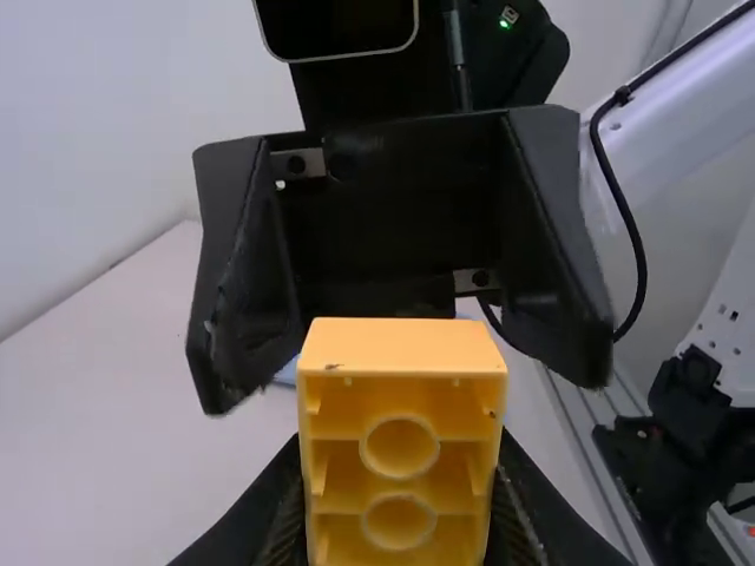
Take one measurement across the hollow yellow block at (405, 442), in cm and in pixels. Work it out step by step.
Actual span ≈ 3.2 cm
Opposite edges: (300, 442), (499, 442)
Apparent span = 499 − 300 = 199 px
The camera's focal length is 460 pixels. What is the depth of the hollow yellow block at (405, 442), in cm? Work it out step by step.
Depth = focal length × actual span / apparent span = 460 × 3.2 / 199 = 7.4 cm
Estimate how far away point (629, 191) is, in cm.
25.4
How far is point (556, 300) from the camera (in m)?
0.086
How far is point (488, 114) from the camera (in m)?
0.130
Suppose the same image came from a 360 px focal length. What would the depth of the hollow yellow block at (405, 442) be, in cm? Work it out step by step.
Depth = focal length × actual span / apparent span = 360 × 3.2 / 199 = 5.8 cm
